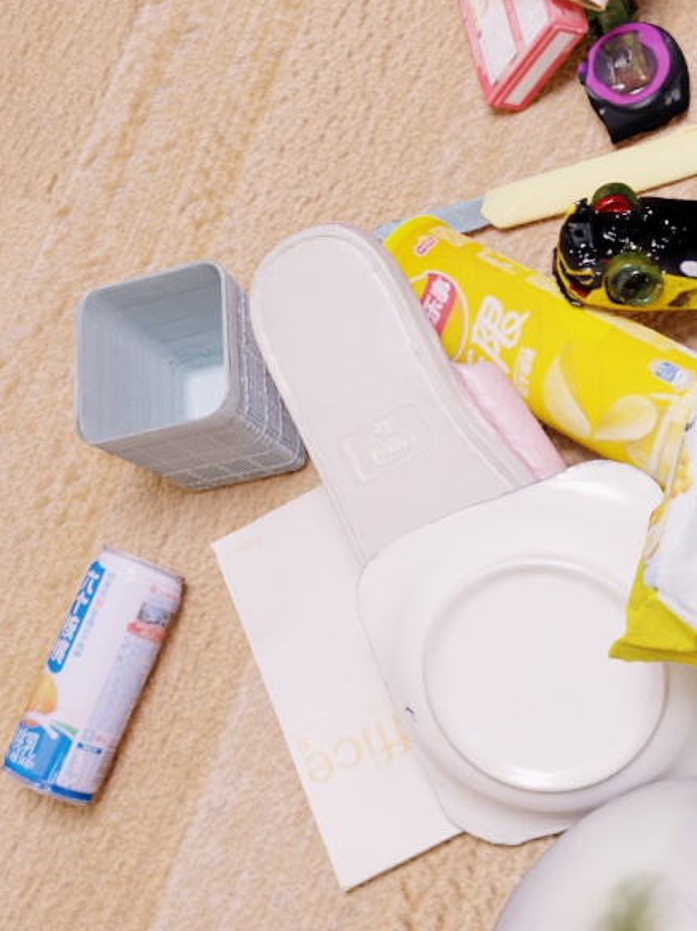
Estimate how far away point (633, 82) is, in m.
0.777
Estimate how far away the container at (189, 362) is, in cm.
79.4
